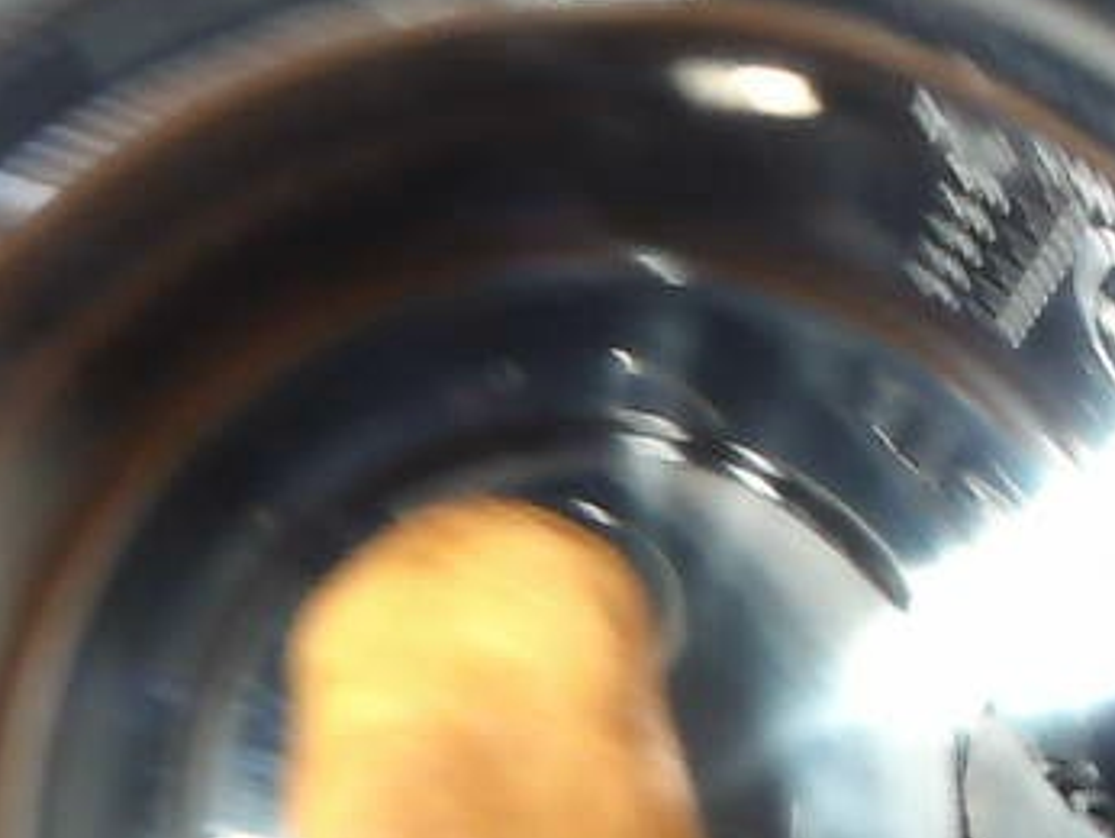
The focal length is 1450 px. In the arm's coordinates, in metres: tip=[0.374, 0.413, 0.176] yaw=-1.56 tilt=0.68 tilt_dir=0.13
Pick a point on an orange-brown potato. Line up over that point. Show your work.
Orange-brown potato: pixel (494, 817)
Where the gripper would land: (513, 828)
Offset right in the image: about -0.003 m
Offset up in the image: about 0.001 m
Image right, in the arm's axes = (cos(yaw), sin(yaw)) = (cos(-1.56), sin(-1.56)) = (0.011, -1.000)
Image up, in the arm's axes = (-sin(yaw), cos(yaw)) = (1.000, 0.011)
Move = offset right * image right + offset up * image up = -0.003 * (0.011, -1.000) + 0.001 * (1.000, 0.011) = (0.001, 0.003) m
Goal = tip + move = (0.374, 0.413) + (0.001, 0.003) = (0.375, 0.416) m
Distance to move = sqrt(0.001^2 + 0.003^2) = 0.003 m
Lined up to begin with (within 0.02 m)? 0.003 < 0.02, so yes
